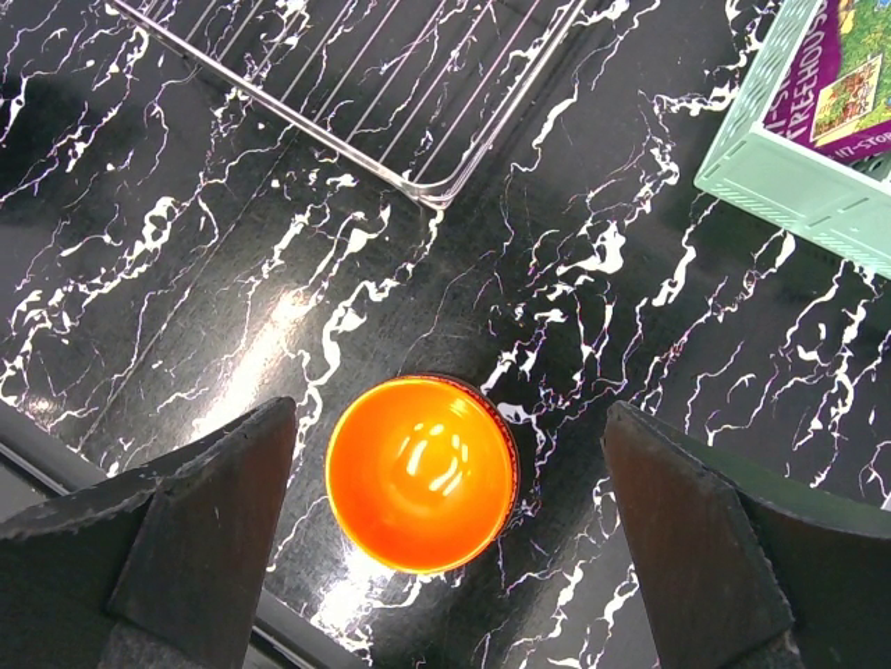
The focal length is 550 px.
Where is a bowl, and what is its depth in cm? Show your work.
Location: (422, 453)
Edge pixels: (421, 377), (421, 573)
Size in pixels = 573 - 377 = 196 px
Physical size ≈ 11.1 cm
Distance = focal length × physical size / size in pixels = 550 × 11.1 / 196 = 31.1 cm
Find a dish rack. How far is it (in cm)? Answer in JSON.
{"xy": [409, 87], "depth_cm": 42.5}
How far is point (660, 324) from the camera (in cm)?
40.0
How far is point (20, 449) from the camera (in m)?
0.418
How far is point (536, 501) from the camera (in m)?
0.394
